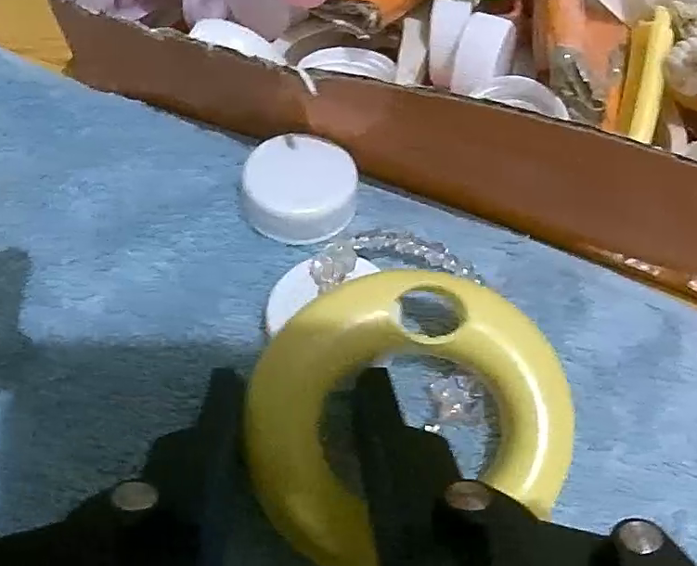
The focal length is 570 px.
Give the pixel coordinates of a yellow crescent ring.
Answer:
[533, 392]

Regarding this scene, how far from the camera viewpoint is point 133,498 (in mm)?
75

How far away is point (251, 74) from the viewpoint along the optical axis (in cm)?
13.9

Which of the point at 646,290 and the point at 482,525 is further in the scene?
the point at 646,290

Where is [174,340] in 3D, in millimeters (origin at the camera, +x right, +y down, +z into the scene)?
(-43, 15, 137)

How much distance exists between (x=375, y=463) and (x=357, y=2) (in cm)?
13.2

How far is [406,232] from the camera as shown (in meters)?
0.153

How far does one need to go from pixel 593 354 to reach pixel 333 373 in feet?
0.231

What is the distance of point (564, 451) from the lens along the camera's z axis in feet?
0.365

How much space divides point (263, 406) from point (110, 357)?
1.96 inches

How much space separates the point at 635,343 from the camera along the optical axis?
0.452 ft

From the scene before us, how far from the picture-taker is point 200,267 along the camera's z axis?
14.8 cm

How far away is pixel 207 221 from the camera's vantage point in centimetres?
15.6

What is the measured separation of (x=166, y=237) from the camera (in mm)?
153

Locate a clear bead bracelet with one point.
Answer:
[412,248]

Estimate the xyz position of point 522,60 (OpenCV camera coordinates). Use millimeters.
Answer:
(53, -65, 156)

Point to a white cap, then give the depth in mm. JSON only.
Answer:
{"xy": [298, 189], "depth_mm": 146}

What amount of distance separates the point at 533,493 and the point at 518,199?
0.073m

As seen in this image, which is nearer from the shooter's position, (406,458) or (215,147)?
(406,458)

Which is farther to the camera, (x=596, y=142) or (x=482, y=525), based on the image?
(x=596, y=142)
